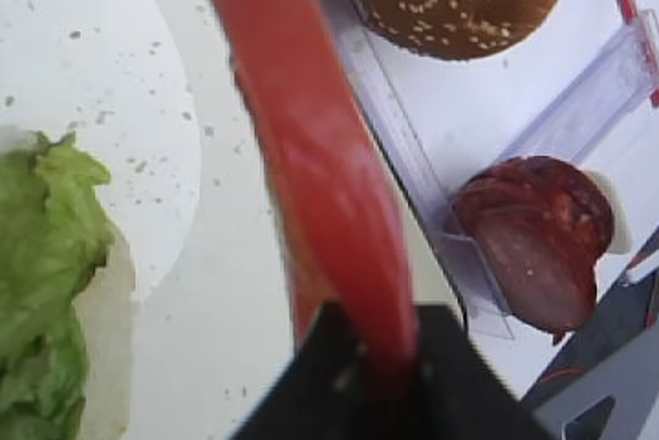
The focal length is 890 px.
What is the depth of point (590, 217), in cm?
32.8
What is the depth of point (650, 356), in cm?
47.3
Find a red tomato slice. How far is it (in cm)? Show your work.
Pixel: (301, 123)
Opposite edges: (268, 173), (371, 145)
Size in the image = √((371 - 268)² + (173 - 145)²) = 107 px
True size ≈ 1.2 cm
Depth = focal length × true size / size in the image = 890 × 1.2 / 107 = 10.0 cm
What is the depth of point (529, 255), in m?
0.318
